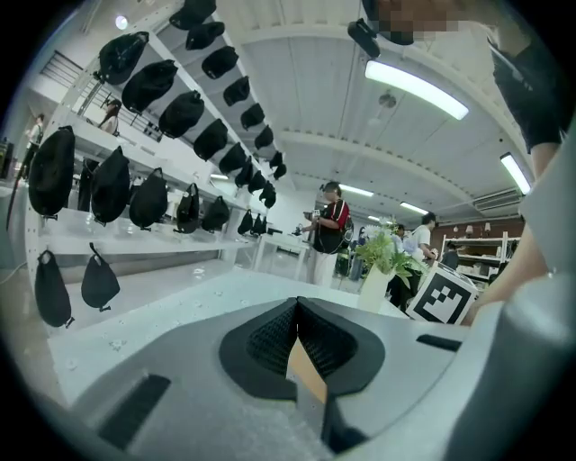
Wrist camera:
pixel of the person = (x=332, y=230)
